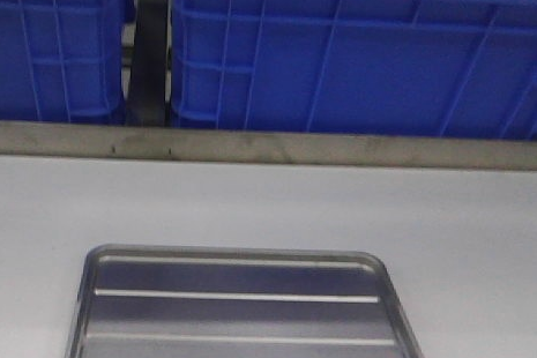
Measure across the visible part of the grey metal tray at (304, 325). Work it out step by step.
Actual span ≈ 23.3 cm
Edges: (73, 319), (407, 325)
Span in the image = √((407 − 73)² + (325 − 319)²) = 334 px
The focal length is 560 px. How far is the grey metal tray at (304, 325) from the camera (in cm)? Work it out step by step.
Depth = focal length × actual span ÷ span in the image = 560 × 23.3 ÷ 334 = 39.1 cm
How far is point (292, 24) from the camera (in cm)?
47.5
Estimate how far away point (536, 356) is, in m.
0.39
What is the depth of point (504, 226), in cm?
50.1
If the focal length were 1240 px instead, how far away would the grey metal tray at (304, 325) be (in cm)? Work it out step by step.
Depth = focal length × actual span ÷ span in the image = 1240 × 23.3 ÷ 334 = 86.5 cm
